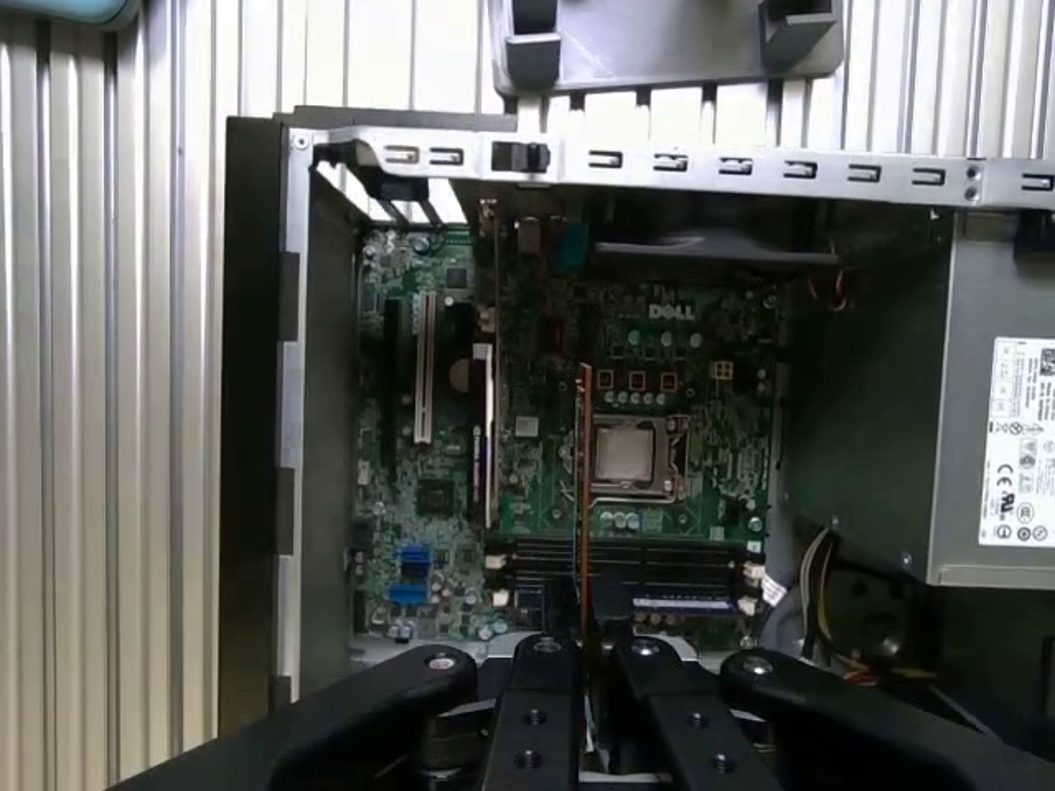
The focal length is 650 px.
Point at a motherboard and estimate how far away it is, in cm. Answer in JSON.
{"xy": [482, 330], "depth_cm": 32.8}
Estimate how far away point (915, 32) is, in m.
0.383
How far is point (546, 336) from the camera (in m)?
0.380
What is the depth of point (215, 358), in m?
0.393
